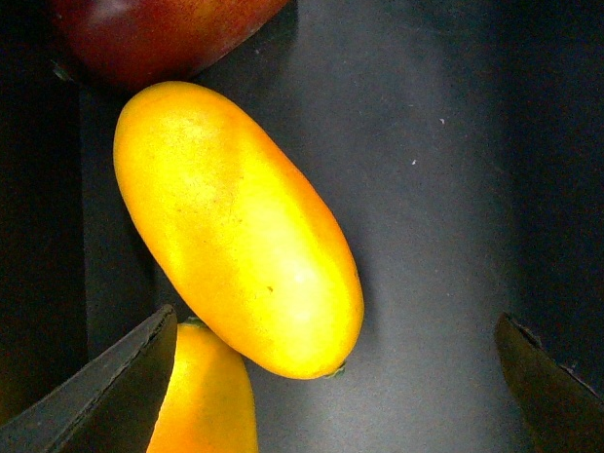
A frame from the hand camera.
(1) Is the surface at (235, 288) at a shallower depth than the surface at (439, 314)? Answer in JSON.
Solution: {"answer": true}
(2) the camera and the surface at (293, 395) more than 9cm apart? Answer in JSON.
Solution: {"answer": true}
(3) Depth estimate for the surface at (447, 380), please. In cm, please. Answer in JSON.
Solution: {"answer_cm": 18.1}
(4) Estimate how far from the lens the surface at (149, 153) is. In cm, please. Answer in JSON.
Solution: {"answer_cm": 12.1}
